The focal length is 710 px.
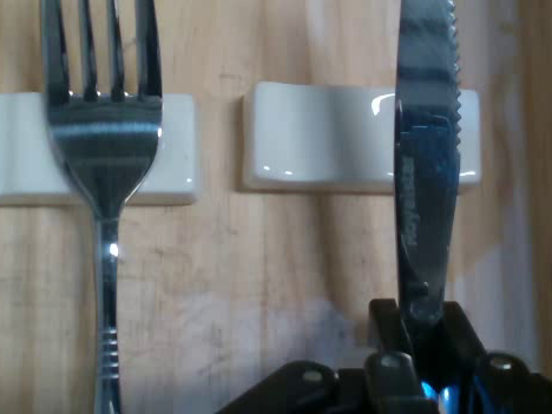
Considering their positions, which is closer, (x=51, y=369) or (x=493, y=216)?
(x=51, y=369)

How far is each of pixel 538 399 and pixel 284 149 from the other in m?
0.12

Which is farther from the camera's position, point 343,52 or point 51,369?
point 343,52

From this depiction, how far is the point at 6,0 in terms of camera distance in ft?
0.78

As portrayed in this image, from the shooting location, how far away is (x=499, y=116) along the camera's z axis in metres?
0.25

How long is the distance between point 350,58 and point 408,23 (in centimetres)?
7.6

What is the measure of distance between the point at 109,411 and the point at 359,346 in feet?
0.26

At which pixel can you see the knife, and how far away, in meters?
(428, 143), 0.173 meters

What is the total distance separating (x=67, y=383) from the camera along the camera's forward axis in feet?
0.72

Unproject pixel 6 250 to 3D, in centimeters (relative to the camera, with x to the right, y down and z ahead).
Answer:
(-8.3, 1.4, 22.3)

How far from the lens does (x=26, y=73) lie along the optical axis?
0.23 m

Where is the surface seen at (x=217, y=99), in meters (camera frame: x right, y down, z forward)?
(-0.019, -0.036, 0.240)

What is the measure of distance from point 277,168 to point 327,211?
26 millimetres

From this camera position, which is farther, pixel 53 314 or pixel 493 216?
pixel 493 216

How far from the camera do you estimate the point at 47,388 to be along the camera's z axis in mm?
218

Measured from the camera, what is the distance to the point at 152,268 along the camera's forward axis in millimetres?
228

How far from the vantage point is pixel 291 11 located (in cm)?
24.8

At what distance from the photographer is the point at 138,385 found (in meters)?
0.22
